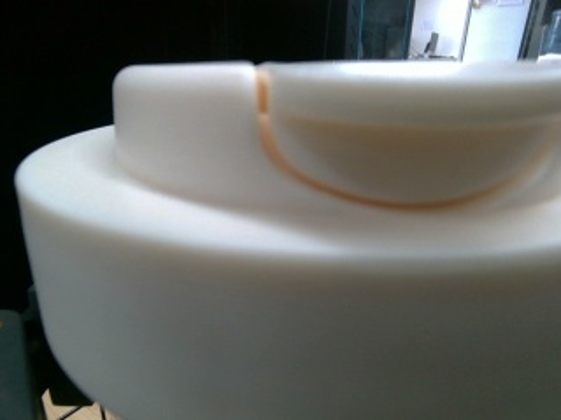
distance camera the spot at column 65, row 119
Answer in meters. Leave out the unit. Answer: 0.94
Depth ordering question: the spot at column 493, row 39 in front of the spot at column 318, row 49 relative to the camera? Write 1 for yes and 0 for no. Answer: 0
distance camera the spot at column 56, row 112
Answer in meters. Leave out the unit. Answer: 0.92
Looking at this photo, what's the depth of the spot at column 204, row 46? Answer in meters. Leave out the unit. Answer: 1.24
